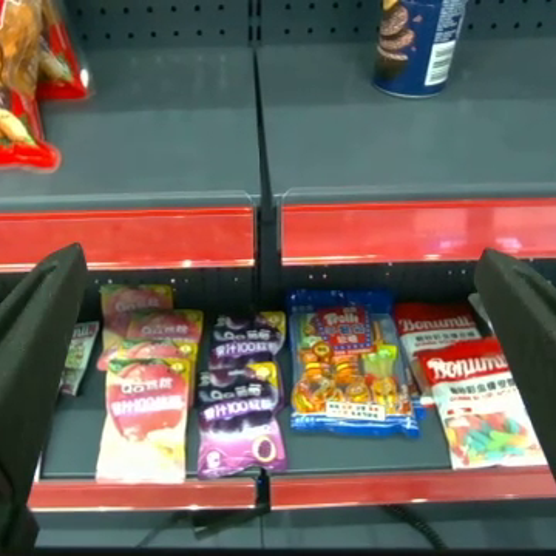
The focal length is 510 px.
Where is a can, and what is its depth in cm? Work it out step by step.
Position in the image: (420, 22)
Opposite edges: (379, 41), (453, 51)
Apparent span = sqrt((453 - 379)**2 + (51 - 41)**2) = 75 px
Actual span ~ 6.1 cm
Depth = focal length * actual span / apparent span = 510 * 6.1 / 75 = 41.5 cm
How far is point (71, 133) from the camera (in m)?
0.411
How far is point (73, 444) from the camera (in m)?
0.666
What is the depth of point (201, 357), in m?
0.746
